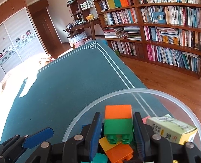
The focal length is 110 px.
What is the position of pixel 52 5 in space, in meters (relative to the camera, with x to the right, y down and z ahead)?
(-1.966, -2.919, 3.386)

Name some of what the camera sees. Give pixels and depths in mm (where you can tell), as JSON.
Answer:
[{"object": "orange-yellow brick", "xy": [117, 151], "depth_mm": 119}, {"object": "clear plastic bowl", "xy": [177, 102]}]

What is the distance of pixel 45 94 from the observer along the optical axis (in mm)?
366

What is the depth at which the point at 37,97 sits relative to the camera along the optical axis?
0.377 metres

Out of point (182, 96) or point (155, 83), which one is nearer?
point (182, 96)

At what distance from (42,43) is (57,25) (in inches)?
61.65

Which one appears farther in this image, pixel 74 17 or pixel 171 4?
pixel 74 17

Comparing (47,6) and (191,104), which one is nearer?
(191,104)

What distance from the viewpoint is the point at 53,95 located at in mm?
340

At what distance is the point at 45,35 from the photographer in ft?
13.655

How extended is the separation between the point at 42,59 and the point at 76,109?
1.178 metres

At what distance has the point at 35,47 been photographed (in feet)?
9.401

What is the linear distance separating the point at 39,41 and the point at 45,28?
1704 millimetres

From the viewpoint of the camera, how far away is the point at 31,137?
0.133 m

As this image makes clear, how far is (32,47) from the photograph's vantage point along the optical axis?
2.833 metres

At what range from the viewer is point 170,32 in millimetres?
1004

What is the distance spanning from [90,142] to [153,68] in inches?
58.47

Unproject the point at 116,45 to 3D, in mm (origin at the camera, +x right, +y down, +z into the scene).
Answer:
(245, -615, 1833)
